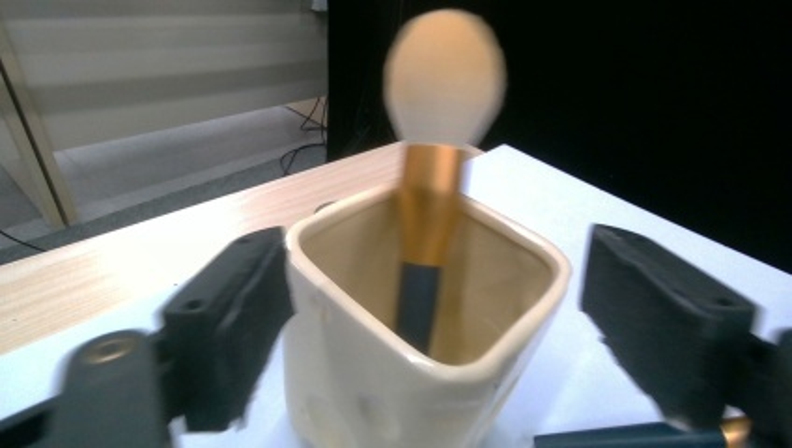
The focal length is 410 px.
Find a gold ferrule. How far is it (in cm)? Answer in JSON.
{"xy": [426, 196], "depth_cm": 14.9}
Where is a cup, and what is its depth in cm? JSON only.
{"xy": [378, 396], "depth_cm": 11.6}
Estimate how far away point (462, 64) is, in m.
0.139
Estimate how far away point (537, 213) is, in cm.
38.1
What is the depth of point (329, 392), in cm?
13.4
